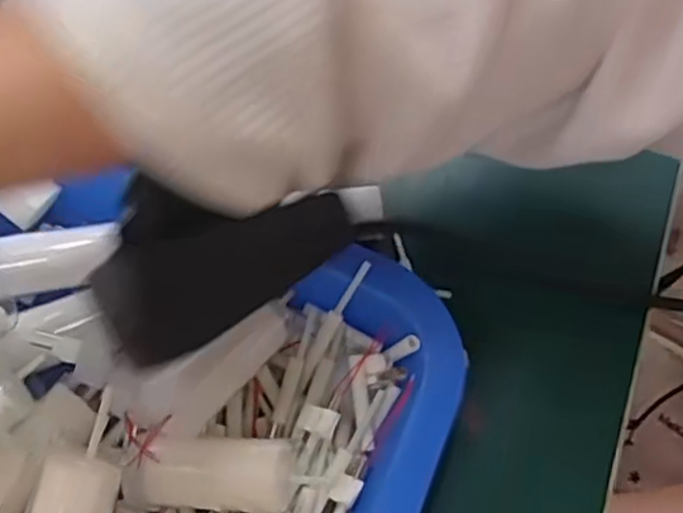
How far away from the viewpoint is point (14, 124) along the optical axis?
14.5 cm

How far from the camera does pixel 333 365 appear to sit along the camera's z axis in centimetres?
24.3

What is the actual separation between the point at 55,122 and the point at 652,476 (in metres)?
0.86

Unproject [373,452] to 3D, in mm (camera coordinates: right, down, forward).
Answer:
(10, 61, 233)

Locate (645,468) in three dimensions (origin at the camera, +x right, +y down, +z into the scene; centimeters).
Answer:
(34.5, 24.0, 85.4)

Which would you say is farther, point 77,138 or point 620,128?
point 620,128

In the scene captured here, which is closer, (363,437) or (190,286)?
(190,286)

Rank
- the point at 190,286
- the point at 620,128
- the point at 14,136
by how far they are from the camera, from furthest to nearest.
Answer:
the point at 620,128 > the point at 190,286 > the point at 14,136

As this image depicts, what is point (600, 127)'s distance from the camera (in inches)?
8.64

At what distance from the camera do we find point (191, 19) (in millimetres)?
149

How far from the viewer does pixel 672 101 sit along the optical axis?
0.662 ft

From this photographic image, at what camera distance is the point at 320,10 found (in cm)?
15.7

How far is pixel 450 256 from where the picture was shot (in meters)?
0.29

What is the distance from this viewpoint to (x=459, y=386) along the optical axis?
236mm

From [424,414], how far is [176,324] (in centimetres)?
9.1

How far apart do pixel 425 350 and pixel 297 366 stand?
42mm

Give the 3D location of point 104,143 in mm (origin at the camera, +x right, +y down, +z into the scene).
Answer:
(-50, -24, 152)

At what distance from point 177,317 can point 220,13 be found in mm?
73

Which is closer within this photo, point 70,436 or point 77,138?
point 77,138

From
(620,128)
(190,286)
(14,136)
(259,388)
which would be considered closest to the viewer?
(14,136)

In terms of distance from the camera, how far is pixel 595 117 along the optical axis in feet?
0.72
